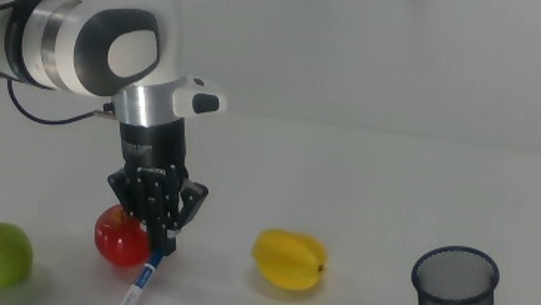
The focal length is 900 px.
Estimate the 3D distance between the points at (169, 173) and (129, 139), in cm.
6.3
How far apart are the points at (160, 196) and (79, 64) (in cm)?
22.8
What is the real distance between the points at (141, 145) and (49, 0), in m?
0.192
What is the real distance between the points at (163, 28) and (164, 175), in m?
0.181
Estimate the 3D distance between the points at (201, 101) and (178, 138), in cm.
5.3
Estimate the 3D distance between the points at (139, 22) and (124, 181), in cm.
24.7
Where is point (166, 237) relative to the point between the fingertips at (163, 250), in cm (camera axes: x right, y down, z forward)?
0.7, -1.8, -2.3
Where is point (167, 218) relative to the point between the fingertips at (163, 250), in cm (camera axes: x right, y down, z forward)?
1.1, -4.3, -4.0
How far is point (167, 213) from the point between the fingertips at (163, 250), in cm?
6.5
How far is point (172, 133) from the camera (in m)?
1.028
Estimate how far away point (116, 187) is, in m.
1.097
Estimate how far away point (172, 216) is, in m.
1.088
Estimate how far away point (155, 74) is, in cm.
98.5
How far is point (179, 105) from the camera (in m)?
1.010
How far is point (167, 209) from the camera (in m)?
1.074
